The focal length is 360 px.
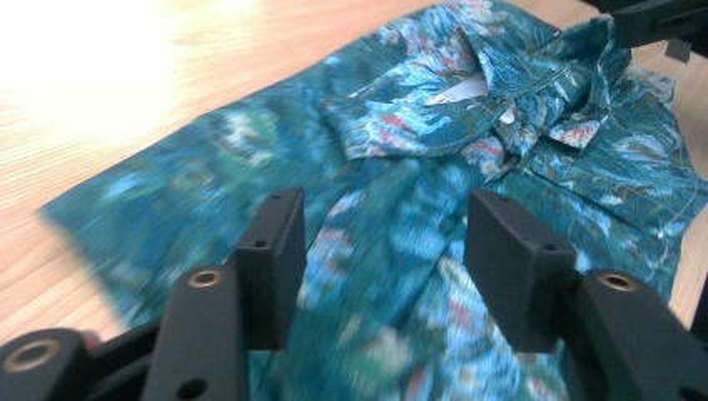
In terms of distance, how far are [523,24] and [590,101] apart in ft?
0.295

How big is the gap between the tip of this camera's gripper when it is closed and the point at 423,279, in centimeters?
6.1

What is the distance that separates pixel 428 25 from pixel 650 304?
9.96 inches

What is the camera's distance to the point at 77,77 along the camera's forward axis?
0.714ft

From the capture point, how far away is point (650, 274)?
187mm

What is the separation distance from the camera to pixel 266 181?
0.183m

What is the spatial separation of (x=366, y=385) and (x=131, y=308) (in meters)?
0.095

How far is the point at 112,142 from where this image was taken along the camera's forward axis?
19.1cm

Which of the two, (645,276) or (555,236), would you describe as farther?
(645,276)

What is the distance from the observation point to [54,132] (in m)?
0.190

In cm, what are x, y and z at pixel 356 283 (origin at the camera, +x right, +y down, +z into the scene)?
(0.1, 3.6, 15.6)

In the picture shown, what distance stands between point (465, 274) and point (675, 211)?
0.467 feet

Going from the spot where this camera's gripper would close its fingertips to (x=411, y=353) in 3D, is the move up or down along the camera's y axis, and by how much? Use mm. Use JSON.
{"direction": "down", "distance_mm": 54}

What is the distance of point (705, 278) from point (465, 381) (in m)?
0.155

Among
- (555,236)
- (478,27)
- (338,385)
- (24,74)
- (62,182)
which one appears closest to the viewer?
(555,236)

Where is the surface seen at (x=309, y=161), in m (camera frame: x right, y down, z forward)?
(-0.024, -0.021, 0.198)

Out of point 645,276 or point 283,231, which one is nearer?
point 283,231

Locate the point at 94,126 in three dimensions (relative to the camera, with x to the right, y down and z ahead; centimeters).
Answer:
(-14.2, -4.1, 19.7)

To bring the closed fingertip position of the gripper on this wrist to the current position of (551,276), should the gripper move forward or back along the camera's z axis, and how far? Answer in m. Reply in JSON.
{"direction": "back", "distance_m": 0.040}

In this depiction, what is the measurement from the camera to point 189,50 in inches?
9.84

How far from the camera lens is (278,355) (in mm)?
134

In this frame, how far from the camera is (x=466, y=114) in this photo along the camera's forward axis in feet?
0.694

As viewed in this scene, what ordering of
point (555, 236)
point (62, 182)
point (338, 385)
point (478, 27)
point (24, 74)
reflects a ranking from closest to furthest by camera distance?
1. point (555, 236)
2. point (338, 385)
3. point (62, 182)
4. point (24, 74)
5. point (478, 27)

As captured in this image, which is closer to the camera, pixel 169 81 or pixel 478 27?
pixel 169 81

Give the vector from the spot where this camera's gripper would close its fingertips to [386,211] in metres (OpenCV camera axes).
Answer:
(0.006, -0.002, 0.062)

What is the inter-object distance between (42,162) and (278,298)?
0.174 metres

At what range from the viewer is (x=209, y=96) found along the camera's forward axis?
0.737ft
